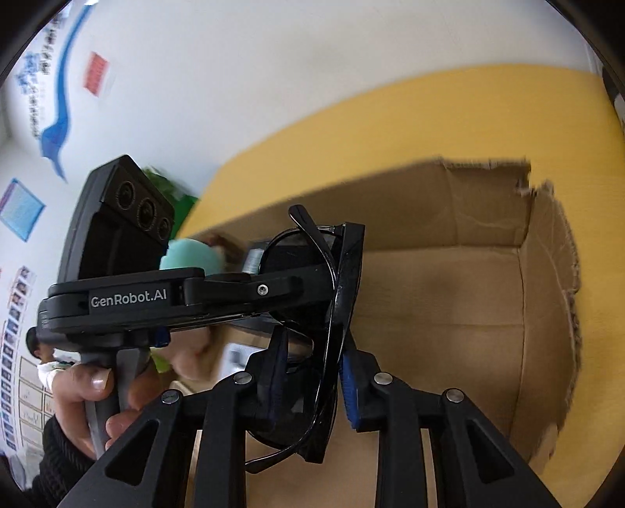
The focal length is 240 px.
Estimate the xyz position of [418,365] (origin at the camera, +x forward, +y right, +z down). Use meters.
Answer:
(0.146, 0.076, 0.067)

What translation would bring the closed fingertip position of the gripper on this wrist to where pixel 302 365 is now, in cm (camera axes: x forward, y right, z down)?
(-1.3, -0.5, 1.3)

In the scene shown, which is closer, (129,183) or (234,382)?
(234,382)

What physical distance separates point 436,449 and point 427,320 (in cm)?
11.4

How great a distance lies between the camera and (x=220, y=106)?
1.876ft

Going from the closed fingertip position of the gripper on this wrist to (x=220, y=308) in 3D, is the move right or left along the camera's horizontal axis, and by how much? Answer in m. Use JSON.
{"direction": "left", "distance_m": 0.039}

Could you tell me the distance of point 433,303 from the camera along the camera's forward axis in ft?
0.53

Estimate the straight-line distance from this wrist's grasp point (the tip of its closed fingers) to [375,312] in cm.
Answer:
7.8

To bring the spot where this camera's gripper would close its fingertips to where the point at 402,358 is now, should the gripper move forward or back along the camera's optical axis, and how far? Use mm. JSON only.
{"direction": "forward", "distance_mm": 27}

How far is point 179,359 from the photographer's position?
26.2 cm

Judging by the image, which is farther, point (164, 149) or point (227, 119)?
point (164, 149)

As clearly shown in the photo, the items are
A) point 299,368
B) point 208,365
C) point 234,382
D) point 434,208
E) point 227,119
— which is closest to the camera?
point 234,382

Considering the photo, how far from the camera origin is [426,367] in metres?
0.14

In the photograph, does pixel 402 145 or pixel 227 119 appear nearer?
pixel 402 145

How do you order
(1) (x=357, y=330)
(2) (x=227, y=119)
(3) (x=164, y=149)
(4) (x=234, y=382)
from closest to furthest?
(4) (x=234, y=382) → (1) (x=357, y=330) → (2) (x=227, y=119) → (3) (x=164, y=149)

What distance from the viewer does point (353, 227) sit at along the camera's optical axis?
5.10 inches

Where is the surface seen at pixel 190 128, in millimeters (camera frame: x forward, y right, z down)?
(663, -419, -496)

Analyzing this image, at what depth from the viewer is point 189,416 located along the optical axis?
6.1 centimetres

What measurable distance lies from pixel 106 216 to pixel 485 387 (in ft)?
0.84

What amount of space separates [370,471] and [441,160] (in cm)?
21.3

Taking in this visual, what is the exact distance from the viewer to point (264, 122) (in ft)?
2.01

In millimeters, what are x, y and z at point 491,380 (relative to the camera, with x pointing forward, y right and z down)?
(109, 117, 71)

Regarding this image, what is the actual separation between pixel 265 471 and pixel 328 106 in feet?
2.34

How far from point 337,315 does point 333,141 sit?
383mm

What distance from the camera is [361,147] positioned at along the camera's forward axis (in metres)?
0.33

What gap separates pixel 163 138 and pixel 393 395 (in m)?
1.04

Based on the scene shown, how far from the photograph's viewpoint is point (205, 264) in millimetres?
296
